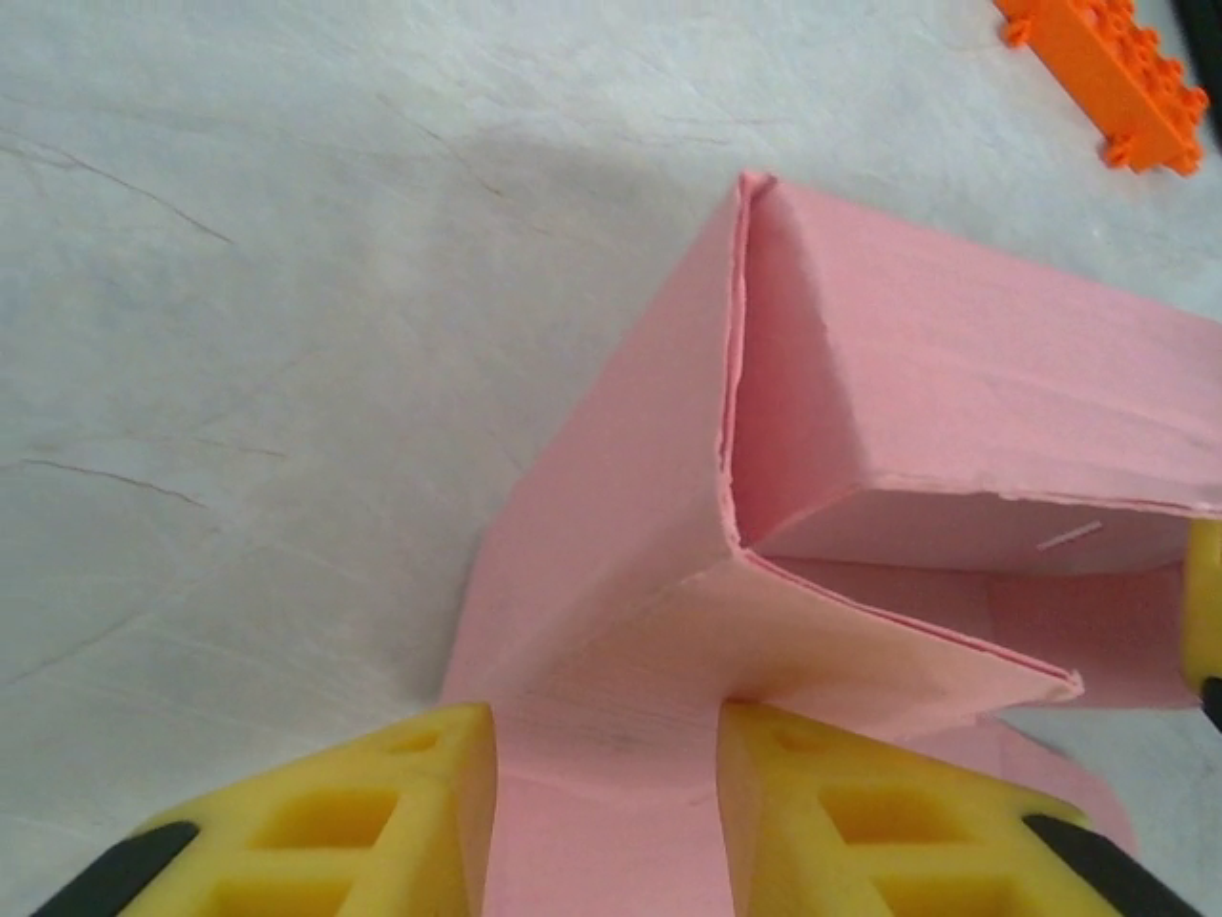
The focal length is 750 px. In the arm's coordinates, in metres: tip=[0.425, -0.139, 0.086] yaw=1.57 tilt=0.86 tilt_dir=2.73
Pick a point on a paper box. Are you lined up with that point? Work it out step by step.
Paper box: at (917, 381)
Going straight down, the gripper lands at: (588, 743)
Offset right in the picture ≈ 0.010 m
Offset up in the picture ≈ 0.032 m
Picture right, in the arm's axes = (cos(yaw), sin(yaw)) = (cos(1.57), sin(1.57)) = (0.001, 1.000)
Picture up, in the arm's axes = (-sin(yaw), cos(yaw)) = (-1.000, 0.001)
Move = offset right × picture right + offset up × picture up = 0.010 × (0.001, 1.000) + 0.032 × (-1.000, 0.001) = (-0.032, 0.010) m
Target = tip + move = (0.425, -0.139) + (-0.032, 0.010) = (0.393, -0.129) m
Distance to move = √((-0.032)² + 0.010²) = 0.034 m
Lined up (within 0.02 m)? 0.034 ≥ 0.02, so no
